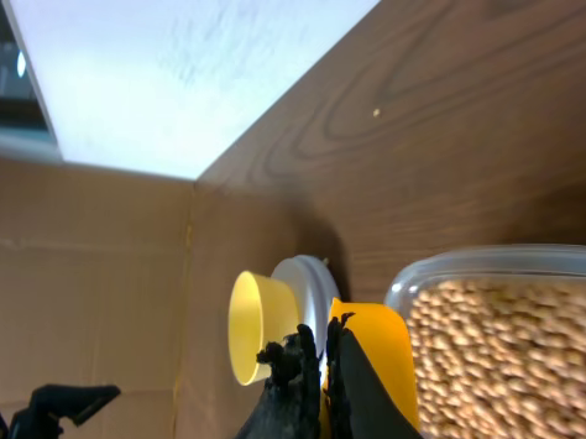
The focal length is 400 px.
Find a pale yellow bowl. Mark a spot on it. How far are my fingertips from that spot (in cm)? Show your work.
Where the fingertips would meet: at (309, 367), depth: about 9.5 cm
Pale yellow bowl: at (262, 304), depth: about 39.3 cm
Ahead = object depth - fingertip depth = 39.3 - 9.5 = 29.8 cm
Right of the fingertips: about -4.6 cm
Down from the fingertips: about 4.8 cm
Straight-line distance = sqrt(ahead^2 + right^2 + down^2) = sqrt(29.8^2 + (-4.6)^2 + 4.8^2) = 30.5 cm
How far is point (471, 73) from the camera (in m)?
0.296
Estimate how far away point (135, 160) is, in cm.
105.6
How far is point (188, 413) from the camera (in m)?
0.986
